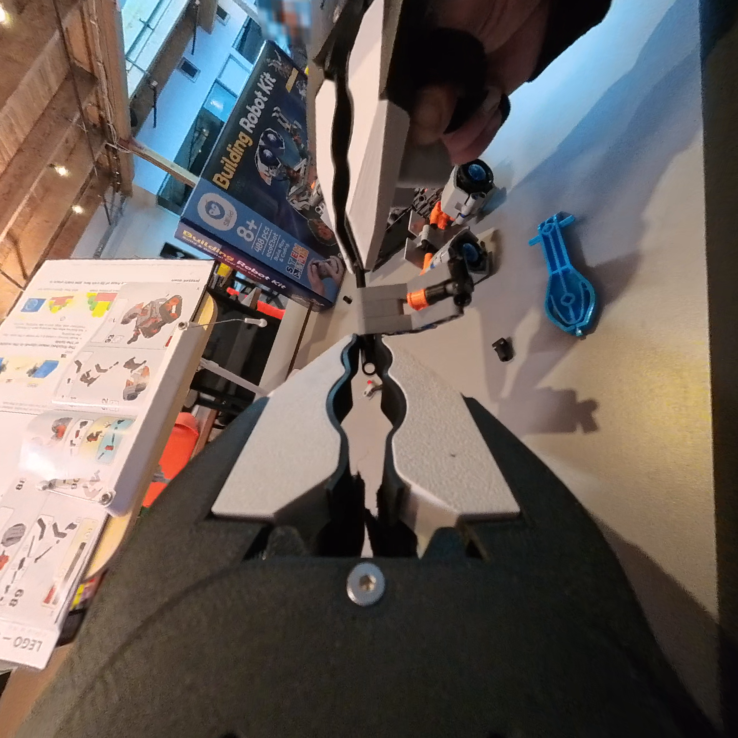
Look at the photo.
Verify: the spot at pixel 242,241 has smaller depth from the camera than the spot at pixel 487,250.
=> Nope.
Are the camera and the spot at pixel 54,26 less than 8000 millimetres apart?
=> Yep.
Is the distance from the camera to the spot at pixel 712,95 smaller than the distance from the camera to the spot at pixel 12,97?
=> Yep.
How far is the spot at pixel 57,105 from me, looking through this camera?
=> Looking through the camera, the spot at pixel 57,105 is about 4105 millimetres away.
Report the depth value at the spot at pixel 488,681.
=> The camera depth at the spot at pixel 488,681 is 40 millimetres.
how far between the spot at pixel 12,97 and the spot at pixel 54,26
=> The Euclidean distance from the spot at pixel 12,97 to the spot at pixel 54,26 measures 941 millimetres.
